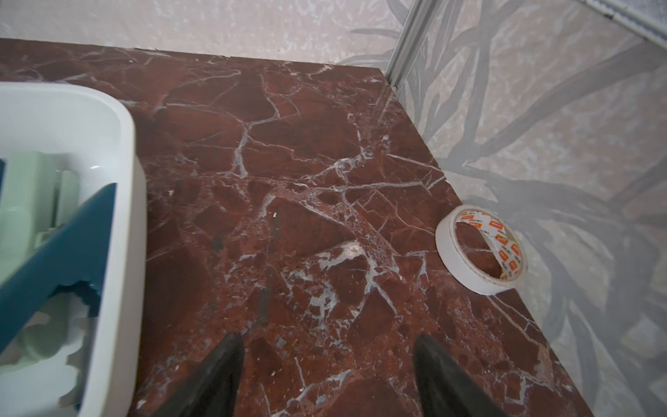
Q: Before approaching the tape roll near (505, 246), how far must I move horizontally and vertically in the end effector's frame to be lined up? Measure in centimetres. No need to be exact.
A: right 21 cm and down 7 cm
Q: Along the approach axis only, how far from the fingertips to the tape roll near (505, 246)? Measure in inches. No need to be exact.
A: about 7 in
